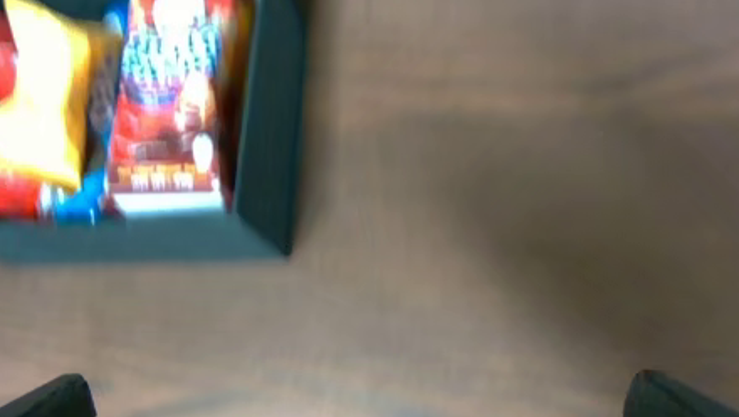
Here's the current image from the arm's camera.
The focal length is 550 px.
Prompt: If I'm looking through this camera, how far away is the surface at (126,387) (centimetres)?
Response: 31.9

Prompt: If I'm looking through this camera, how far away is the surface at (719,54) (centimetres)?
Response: 33.3

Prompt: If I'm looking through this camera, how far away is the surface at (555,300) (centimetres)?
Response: 29.7

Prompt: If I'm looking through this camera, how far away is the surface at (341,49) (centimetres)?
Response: 38.3

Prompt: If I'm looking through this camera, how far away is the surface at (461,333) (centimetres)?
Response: 29.9

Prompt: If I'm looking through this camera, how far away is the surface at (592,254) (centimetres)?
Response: 30.3

